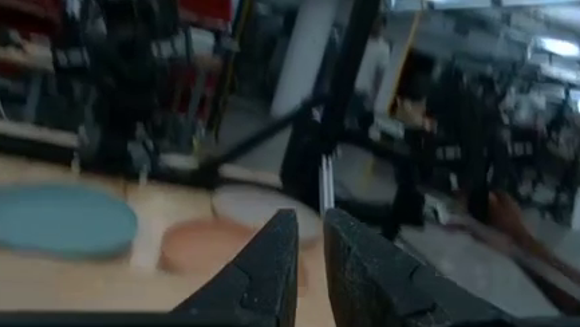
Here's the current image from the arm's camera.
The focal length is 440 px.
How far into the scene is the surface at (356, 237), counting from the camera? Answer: around 8.8 centimetres
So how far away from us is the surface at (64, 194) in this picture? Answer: around 59.9 centimetres
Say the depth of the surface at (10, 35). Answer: around 280.2 centimetres
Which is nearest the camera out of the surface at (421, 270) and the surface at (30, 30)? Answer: the surface at (421, 270)
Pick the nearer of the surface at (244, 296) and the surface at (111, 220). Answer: the surface at (244, 296)
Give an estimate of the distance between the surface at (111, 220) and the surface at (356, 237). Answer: around 54.3 centimetres
